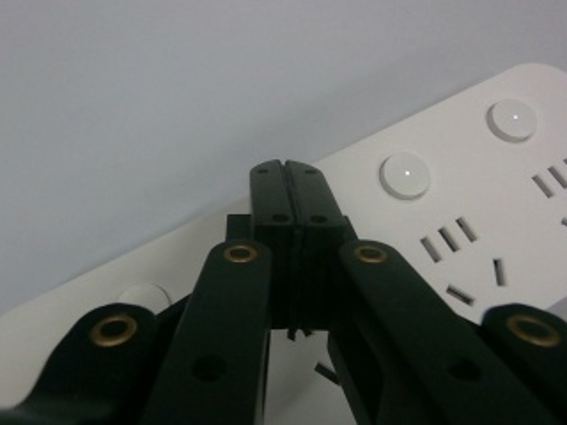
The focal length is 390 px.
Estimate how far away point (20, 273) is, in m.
0.135
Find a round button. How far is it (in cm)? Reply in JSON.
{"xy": [404, 172], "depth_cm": 11.2}
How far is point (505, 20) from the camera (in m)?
0.177
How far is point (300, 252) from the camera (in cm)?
8.2
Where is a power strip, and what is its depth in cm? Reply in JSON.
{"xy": [488, 185], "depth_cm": 11.3}
